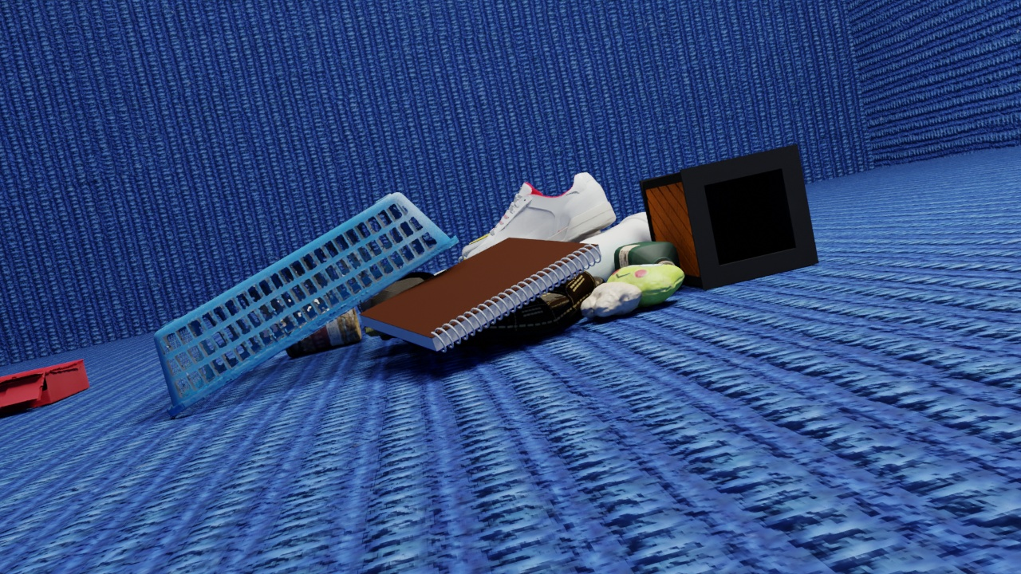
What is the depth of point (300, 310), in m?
0.855
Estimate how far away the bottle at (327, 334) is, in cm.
106.7
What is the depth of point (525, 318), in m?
0.782
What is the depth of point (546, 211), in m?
1.019
